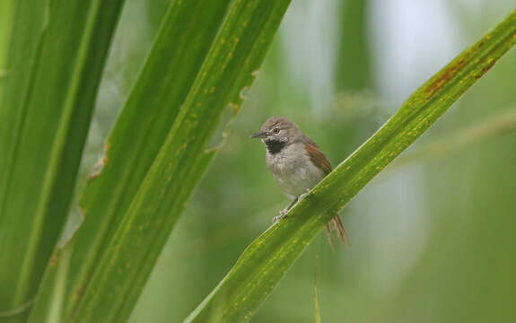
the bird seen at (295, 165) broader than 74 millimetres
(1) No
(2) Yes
(1)
